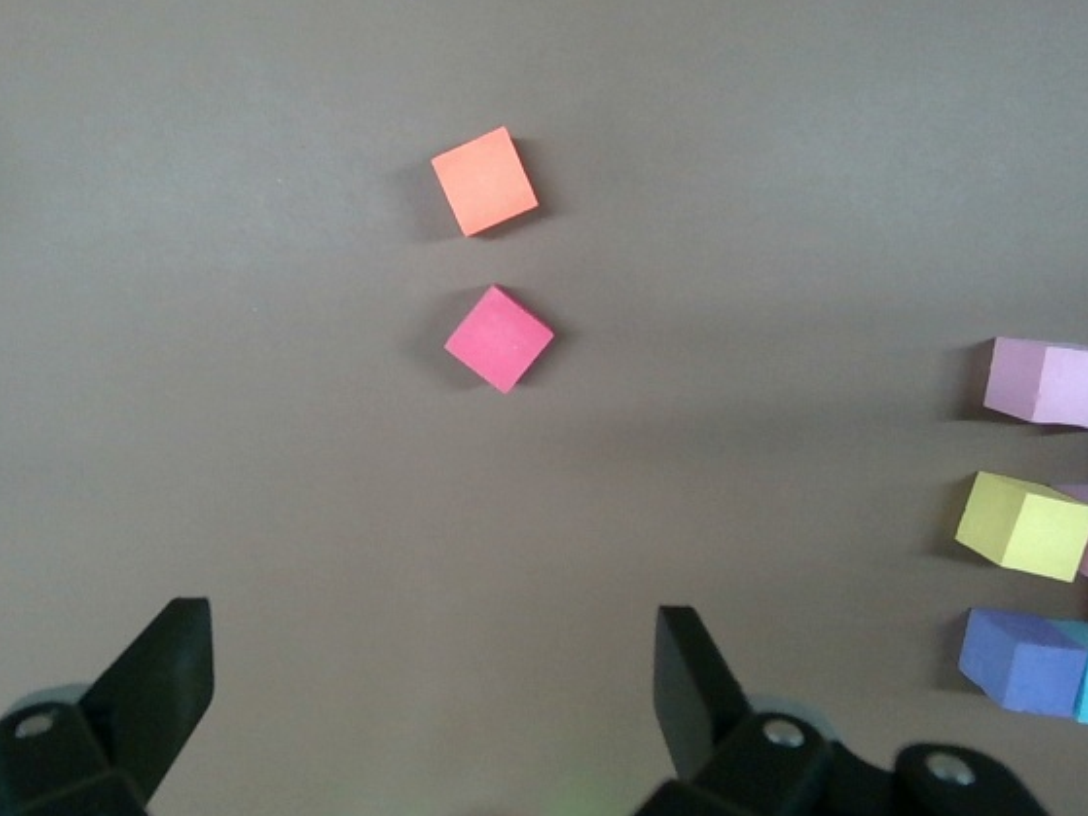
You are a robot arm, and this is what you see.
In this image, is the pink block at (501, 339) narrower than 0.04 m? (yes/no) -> no
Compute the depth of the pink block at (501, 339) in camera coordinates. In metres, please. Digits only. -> 0.570
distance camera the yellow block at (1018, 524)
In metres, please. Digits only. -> 0.588
